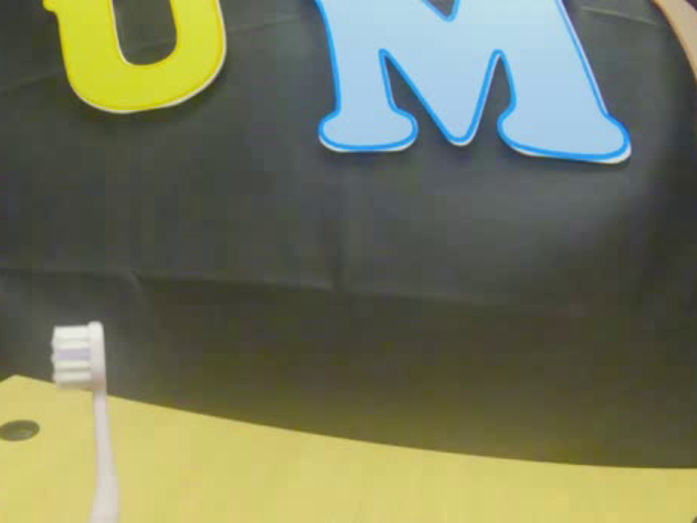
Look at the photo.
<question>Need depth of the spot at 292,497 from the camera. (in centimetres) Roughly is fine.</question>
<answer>It's roughly 41 cm from the lens.</answer>
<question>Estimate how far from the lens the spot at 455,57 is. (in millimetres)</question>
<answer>Looks like 513 mm.</answer>
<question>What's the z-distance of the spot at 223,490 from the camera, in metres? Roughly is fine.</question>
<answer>It's 0.41 m away.</answer>
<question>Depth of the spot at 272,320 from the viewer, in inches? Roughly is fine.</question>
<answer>25 in, roughly.</answer>
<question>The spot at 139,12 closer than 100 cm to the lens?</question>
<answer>Yes.</answer>
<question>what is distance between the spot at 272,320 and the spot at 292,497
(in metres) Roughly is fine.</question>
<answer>They're about 0.28 m apart.</answer>
